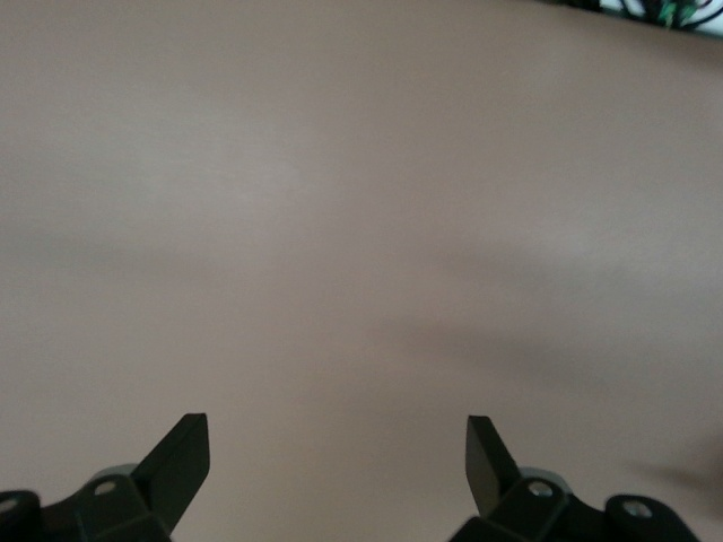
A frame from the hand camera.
camera to point 425,277 distance pls
Answer: ~47.8 cm
does point 149,103 sit further than 90 cm away from the lens
Answer yes or no.
Answer: No
Give me the direct distance from point 323,313 to point 616,262.
Answer: ~32.4 cm
Distance from point 287,281 to point 173,108?
Answer: ~21.8 cm
How much distance lies between point 425,277 and point 149,103, point to point?
Answer: ~34.6 cm
What distance is point 173,108 from the camera at?
Answer: ~45.8 cm
Could you estimate how far point 287,281 is from the camera?
Answer: ~48.2 cm
Give me the range from the camera to point 616,262.
Answer: ~47.2 cm
